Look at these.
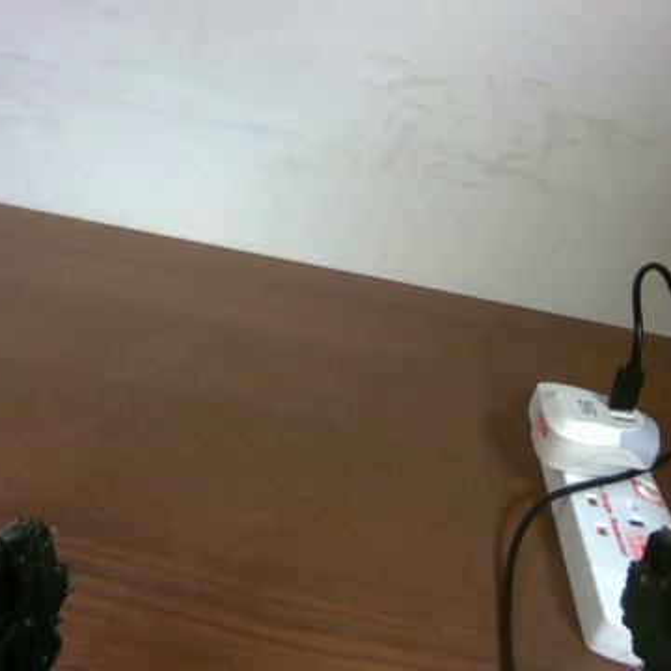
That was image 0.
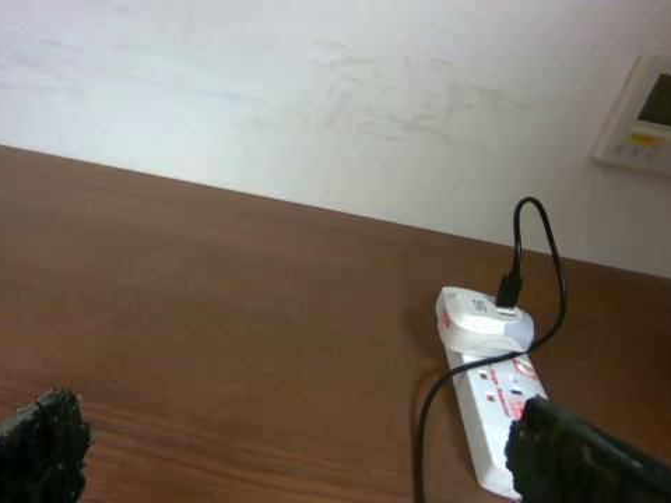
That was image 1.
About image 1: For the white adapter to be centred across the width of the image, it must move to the left.
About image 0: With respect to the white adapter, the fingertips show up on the left side of the frame.
